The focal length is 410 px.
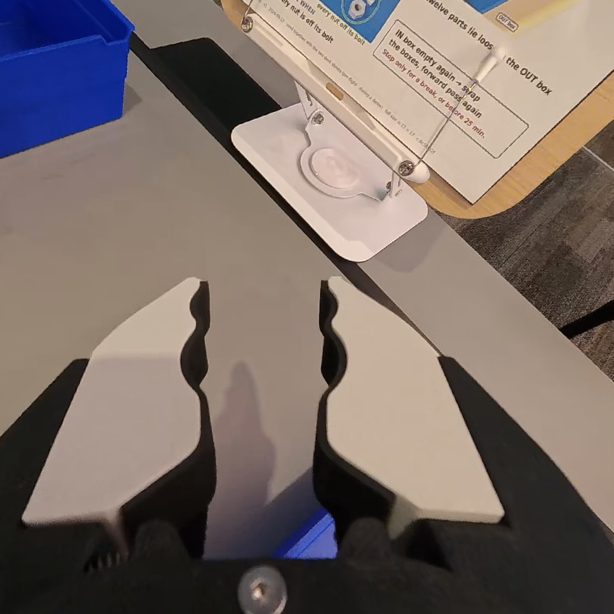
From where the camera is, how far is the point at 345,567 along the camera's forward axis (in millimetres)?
54

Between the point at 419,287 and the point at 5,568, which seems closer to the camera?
the point at 5,568

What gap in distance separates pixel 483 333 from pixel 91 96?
18.66 inches

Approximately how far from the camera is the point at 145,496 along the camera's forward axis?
63 millimetres

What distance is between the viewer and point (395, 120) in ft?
1.101

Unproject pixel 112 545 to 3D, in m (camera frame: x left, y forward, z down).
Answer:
(0.030, 0.061, 0.037)

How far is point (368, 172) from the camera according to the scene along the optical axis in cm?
52.4

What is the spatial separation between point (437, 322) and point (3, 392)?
1.320 feet

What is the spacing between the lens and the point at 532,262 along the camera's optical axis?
5.707ft

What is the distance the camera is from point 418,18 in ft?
1.016

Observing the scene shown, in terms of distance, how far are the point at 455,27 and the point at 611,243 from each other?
2086mm

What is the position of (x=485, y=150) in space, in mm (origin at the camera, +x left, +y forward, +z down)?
(-128, 317, -116)

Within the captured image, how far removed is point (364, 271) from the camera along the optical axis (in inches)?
17.97

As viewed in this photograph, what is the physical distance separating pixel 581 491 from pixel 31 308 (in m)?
0.520

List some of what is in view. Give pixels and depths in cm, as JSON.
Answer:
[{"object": "grey table", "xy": [16, 319], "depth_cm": 30.8}, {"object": "white stand", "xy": [331, 185], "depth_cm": 48.7}]

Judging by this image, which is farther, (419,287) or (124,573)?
(419,287)

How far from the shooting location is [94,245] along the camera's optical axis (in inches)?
14.18
